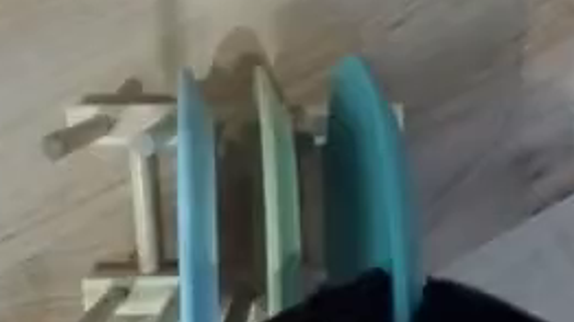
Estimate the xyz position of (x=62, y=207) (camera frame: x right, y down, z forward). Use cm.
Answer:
(-8.9, 1.9, 33.7)

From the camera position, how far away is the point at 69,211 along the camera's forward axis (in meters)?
0.337

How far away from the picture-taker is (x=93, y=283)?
0.327 m

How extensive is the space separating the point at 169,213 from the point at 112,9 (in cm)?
8.1

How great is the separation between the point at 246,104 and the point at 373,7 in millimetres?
62

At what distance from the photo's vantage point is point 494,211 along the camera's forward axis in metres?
0.327

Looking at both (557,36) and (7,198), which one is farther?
(7,198)

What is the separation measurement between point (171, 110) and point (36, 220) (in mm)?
75

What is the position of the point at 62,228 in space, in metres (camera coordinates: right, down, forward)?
(-0.089, 0.028, 0.338)

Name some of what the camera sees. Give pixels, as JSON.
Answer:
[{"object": "teal-blue plate", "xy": [362, 185]}, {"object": "pale blue-grey plate", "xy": [196, 193]}, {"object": "pale cream-yellow plate", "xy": [274, 185]}]

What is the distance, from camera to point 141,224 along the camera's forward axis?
12.85 inches

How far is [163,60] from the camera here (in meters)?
0.326

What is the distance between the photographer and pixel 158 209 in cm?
33.0

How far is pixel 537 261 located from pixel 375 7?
0.410 ft

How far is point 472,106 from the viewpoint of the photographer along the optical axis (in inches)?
12.67

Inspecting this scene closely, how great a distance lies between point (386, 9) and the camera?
31.9 cm
